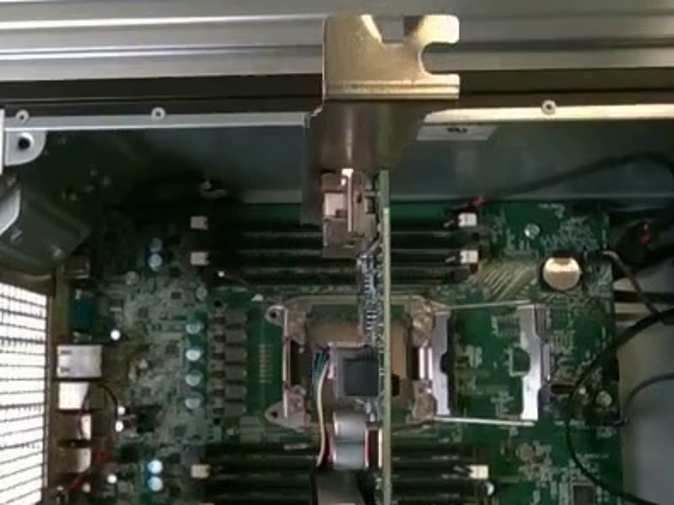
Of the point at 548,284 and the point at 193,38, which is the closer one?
the point at 548,284

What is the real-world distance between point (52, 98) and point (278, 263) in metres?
0.17

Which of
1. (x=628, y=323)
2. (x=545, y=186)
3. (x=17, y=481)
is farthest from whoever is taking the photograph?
(x=628, y=323)

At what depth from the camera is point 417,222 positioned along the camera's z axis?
389 millimetres

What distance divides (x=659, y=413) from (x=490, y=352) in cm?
10.4

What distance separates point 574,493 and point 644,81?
22.6cm

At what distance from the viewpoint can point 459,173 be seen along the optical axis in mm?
342

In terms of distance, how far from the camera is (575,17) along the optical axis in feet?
1.44

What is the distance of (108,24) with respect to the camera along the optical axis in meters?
0.43

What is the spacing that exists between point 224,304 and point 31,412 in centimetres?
11.8

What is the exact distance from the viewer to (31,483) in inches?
12.20

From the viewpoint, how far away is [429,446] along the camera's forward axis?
366 millimetres

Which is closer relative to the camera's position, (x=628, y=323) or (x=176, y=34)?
(x=628, y=323)

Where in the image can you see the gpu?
(383,316)

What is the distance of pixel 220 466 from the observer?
35.5 cm

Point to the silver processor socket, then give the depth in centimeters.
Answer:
(311, 331), 37.7 centimeters

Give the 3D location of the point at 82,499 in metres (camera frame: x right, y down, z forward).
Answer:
(-0.140, 0.136, 0.351)

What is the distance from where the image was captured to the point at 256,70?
42.8 cm

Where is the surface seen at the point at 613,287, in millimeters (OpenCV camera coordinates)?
(155, 20, 390)
